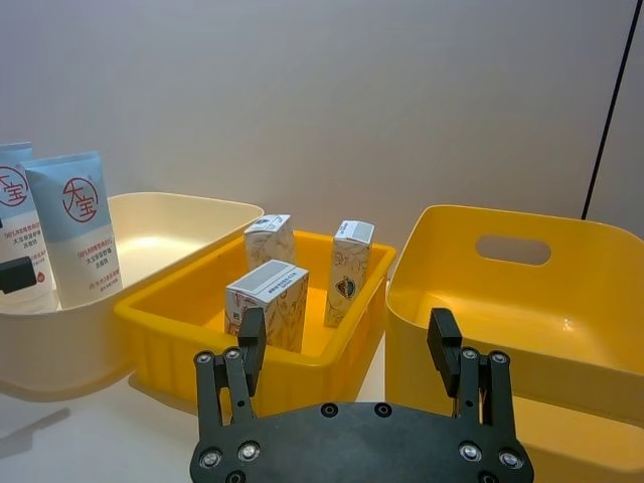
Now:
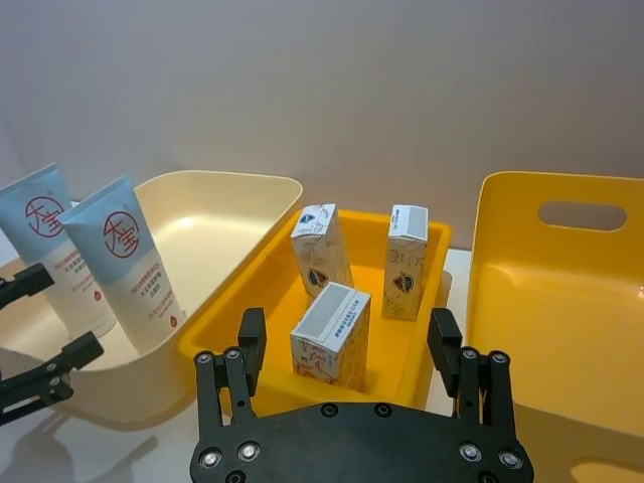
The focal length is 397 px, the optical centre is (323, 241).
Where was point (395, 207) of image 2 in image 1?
[344, 222]
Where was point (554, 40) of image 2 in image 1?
[485, 97]
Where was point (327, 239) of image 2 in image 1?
[277, 238]
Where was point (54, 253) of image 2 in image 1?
[8, 221]
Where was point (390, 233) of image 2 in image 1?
[337, 236]
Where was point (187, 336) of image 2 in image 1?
[126, 301]
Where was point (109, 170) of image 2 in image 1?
hidden
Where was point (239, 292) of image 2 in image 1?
[186, 277]
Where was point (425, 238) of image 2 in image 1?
[367, 243]
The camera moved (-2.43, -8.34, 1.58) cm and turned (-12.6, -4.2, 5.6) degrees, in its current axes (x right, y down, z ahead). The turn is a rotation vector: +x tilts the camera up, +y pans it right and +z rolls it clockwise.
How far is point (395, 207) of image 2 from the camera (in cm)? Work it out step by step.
In image 1: (344, 222)
Lens distortion: small
With the camera's turn undone = (344, 222) rotated by (12.6, 4.2, -5.6) degrees = (368, 128)
Disparity in y = 128 - 207 = -79 px
Pixels from centre = 128 - 241 = -113 px
Depth = (focal length × move down - pixels from centre × move ahead) / disparity = (397 × (-8.34) - (-113) × 1.58) / (-79) = (-3310.98 - (-178.54)) / (-79) = -3132.44 / (-79) = 39.7 cm
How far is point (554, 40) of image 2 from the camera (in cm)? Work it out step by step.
In image 1: (485, 97)
Lens distortion: small
With the camera's turn undone = (485, 97) rotated by (12.6, 4.2, -5.6) degrees = (521, -40)
Disparity in y = -40 - 40 = -80 px
Pixels from centre = -40 - 241 = -281 px
Depth = (focal length × move down - pixels from centre × move ahead) / disparity = (397 × (-8.34) - (-281) × 1.58) / (-80) = (-3310.98 - (-443.98)) / (-80) = -2867 / (-80) = 35.8 cm
